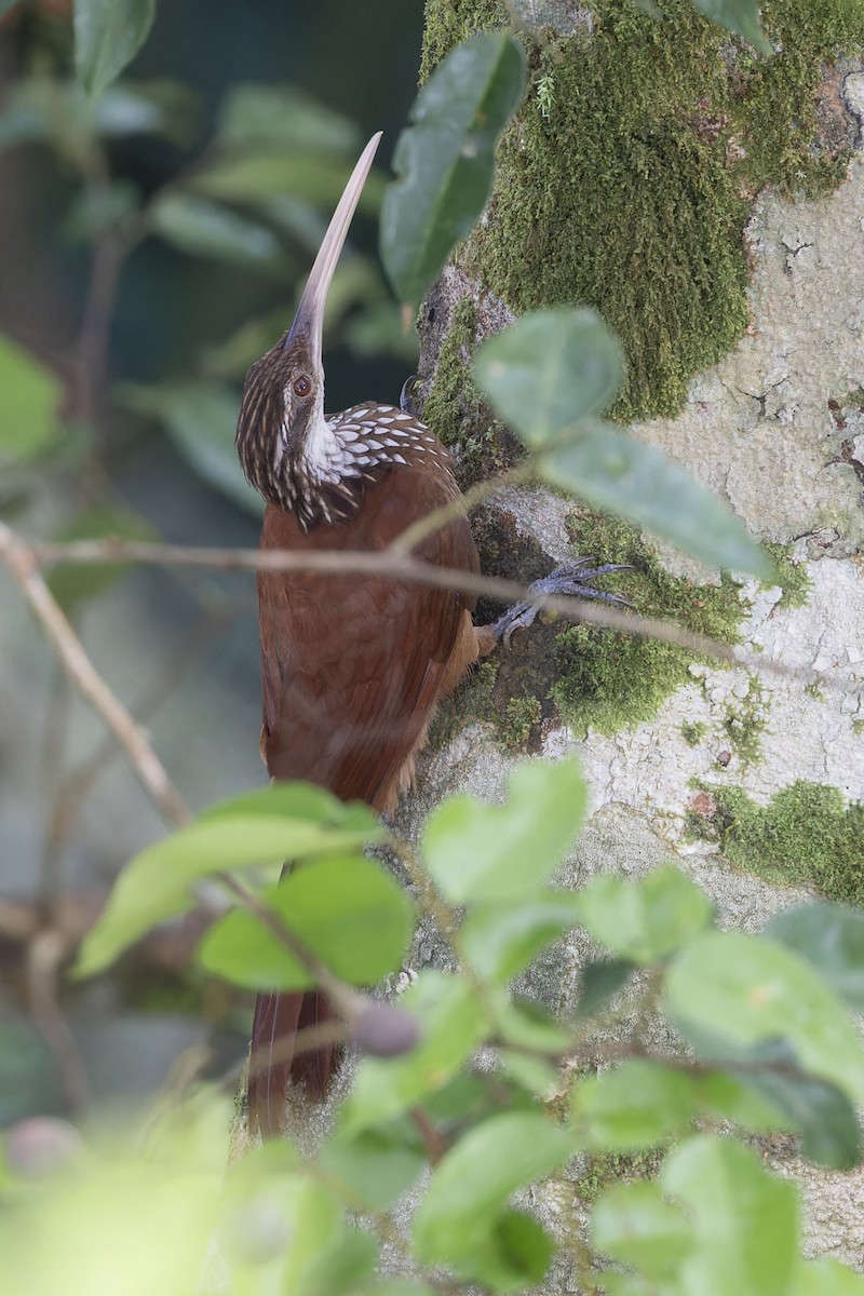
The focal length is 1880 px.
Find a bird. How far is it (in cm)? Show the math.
Pixel: (352, 622)
Edges: (322, 1096), (376, 140)
Size in the image = sqrt((376 - 322)^2 + (1096 - 140)^2) = 958 px
Real size ≈ 28.5 cm
Depth = focal length * real size / size in the image = 1880 * 28.5 / 958 = 55.9 cm
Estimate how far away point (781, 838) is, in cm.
42.9
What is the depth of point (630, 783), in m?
0.438
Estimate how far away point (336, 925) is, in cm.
29.6
